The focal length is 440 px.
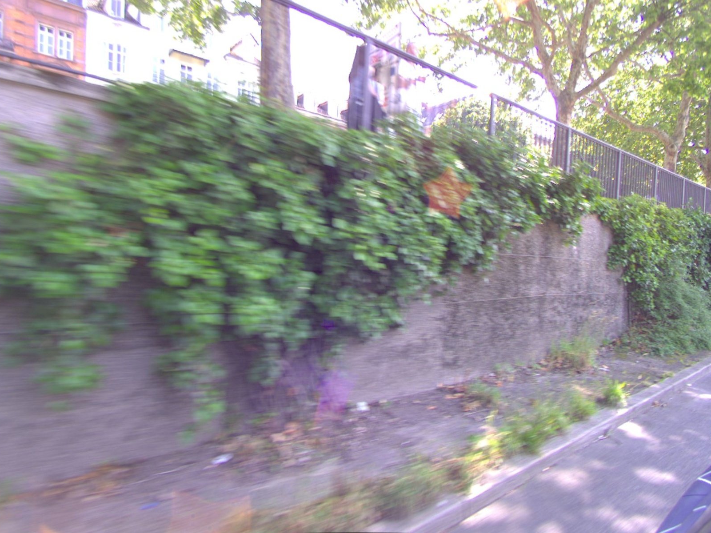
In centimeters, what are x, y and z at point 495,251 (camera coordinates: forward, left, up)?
(461, -146, 15)

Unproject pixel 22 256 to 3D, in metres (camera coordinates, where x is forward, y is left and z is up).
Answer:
(2.07, 1.55, 0.05)

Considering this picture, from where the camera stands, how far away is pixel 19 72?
2229 mm

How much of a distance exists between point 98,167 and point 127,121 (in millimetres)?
292

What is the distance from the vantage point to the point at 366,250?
2.97 meters

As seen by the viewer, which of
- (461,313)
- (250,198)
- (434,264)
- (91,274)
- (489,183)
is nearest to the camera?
(91,274)

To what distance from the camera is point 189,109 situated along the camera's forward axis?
2.44 m

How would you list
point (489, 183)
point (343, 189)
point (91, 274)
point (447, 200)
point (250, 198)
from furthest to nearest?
point (489, 183) > point (447, 200) > point (343, 189) > point (250, 198) > point (91, 274)

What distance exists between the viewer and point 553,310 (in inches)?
236

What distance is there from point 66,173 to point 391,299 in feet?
8.25

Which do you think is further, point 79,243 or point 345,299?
point 345,299

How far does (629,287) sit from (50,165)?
27.8ft

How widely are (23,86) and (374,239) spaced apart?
2104 millimetres

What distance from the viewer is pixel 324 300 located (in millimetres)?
3174

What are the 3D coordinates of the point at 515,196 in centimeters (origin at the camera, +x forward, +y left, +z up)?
(443, -161, 68)

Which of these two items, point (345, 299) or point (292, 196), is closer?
point (292, 196)

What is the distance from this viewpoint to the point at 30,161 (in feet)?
7.49

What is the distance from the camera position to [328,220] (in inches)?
128

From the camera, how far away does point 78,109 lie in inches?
95.0

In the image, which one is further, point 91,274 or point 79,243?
point 91,274

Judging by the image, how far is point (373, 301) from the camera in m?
3.70

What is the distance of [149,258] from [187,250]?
20cm

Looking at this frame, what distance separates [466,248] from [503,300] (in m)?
1.61
